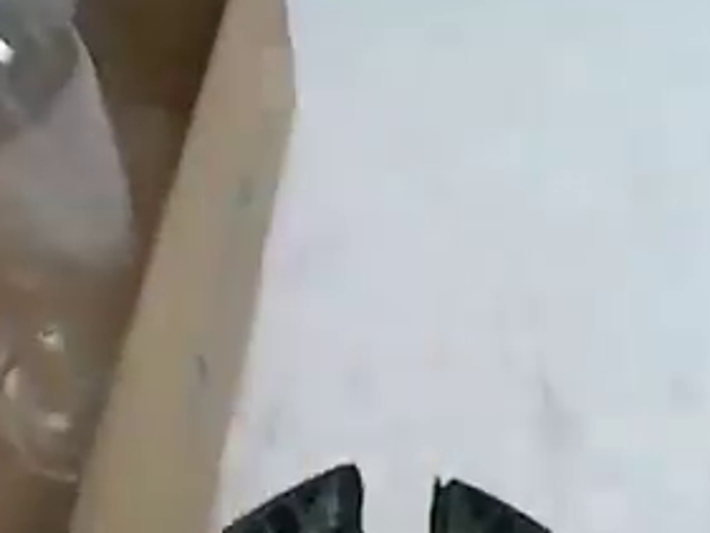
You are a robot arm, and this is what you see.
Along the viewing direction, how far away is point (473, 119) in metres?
0.295
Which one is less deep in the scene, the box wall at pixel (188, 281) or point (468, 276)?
box wall at pixel (188, 281)
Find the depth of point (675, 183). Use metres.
0.274
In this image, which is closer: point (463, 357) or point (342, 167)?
point (463, 357)
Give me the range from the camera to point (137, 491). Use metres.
0.186
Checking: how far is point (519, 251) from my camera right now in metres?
0.264
